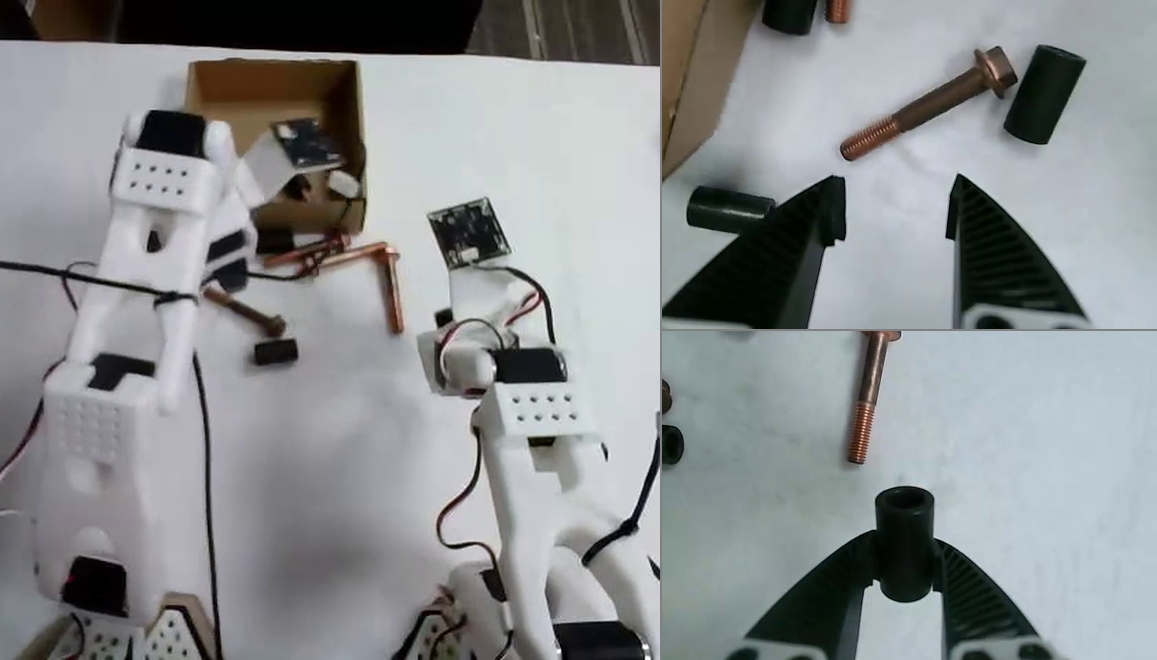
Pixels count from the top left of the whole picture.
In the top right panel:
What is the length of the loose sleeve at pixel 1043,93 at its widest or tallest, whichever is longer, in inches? About 1.5 in
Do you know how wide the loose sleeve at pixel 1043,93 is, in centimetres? About 1.8 cm
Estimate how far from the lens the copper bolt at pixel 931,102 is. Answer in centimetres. About 17.7 cm
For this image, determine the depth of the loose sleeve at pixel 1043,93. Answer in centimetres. About 16.6 cm
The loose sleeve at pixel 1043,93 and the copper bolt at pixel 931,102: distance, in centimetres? About 4.3 cm
